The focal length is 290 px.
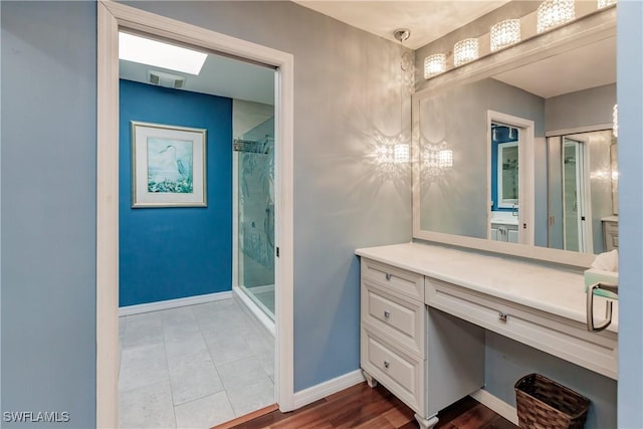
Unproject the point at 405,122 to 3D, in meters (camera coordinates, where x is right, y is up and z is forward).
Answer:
(0.62, 0.69, 2.18)

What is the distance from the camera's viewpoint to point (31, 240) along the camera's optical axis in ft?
3.81

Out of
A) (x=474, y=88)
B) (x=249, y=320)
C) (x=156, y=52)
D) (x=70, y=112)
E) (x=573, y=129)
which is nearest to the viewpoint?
(x=70, y=112)

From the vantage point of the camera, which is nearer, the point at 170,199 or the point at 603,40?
the point at 603,40

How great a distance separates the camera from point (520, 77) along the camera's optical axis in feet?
5.26

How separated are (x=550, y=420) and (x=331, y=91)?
2012 mm

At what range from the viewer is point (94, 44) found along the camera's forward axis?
1237 millimetres

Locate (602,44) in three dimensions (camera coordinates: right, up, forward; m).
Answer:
(1.24, 0.75, 1.29)

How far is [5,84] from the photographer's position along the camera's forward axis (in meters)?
1.10

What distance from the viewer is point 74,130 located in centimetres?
121

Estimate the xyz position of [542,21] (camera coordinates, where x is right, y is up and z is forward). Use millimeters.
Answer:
(1118, 978, 1485)

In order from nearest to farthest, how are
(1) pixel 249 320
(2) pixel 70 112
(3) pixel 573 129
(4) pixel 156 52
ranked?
(2) pixel 70 112
(3) pixel 573 129
(4) pixel 156 52
(1) pixel 249 320

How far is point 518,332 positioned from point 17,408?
2.00 m

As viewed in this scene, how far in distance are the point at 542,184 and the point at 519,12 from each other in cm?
96

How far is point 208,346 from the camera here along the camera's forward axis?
2420 millimetres

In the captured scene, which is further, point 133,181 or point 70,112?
point 133,181

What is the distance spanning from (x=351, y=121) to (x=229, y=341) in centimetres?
205

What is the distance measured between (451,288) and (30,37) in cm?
205

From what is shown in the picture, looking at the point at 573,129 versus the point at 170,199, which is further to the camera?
the point at 170,199

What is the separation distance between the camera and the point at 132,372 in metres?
2.04

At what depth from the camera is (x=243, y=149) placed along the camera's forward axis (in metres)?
3.51

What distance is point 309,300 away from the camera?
1824 millimetres

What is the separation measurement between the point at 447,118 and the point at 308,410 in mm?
2060
